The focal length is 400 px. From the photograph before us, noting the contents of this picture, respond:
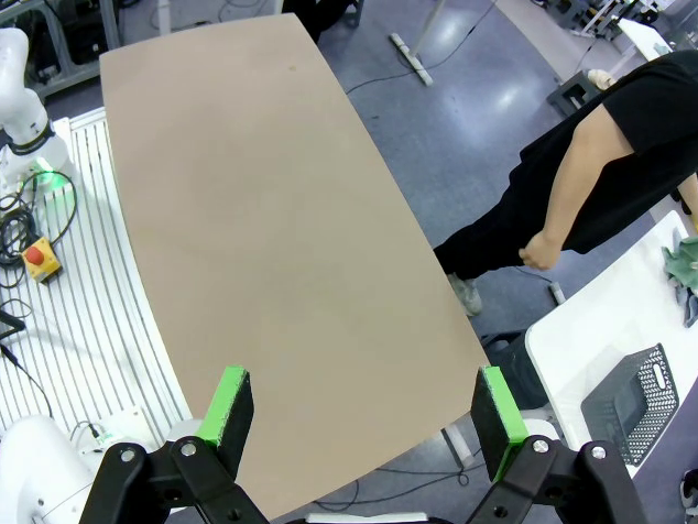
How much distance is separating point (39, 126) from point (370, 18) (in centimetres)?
250.3

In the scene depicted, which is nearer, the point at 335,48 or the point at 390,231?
the point at 390,231

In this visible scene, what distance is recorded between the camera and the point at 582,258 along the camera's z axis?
2272 millimetres

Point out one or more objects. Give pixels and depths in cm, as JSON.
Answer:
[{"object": "towels", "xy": [685, 264], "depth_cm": 110.5}, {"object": "basket", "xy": [630, 405], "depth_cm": 91.6}]

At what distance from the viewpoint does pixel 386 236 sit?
34.28 inches

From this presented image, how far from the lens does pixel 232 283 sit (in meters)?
0.745

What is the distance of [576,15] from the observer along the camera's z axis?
3539mm

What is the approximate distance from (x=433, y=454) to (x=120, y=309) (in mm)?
1456

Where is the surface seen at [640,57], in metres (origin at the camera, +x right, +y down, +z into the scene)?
(4.056, -2.884, 3.948)

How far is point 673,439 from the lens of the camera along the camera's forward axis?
1.992 m

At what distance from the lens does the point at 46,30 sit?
143.4 centimetres

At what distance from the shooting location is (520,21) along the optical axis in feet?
10.665

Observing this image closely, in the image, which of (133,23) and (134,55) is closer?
(134,55)

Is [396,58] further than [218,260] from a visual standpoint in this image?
Yes

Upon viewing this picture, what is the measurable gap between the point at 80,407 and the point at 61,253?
37.0 centimetres

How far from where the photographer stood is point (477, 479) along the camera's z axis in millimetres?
1637

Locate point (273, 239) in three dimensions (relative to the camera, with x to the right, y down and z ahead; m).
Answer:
(-0.153, -0.046, 0.797)

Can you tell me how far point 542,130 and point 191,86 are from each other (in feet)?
8.401
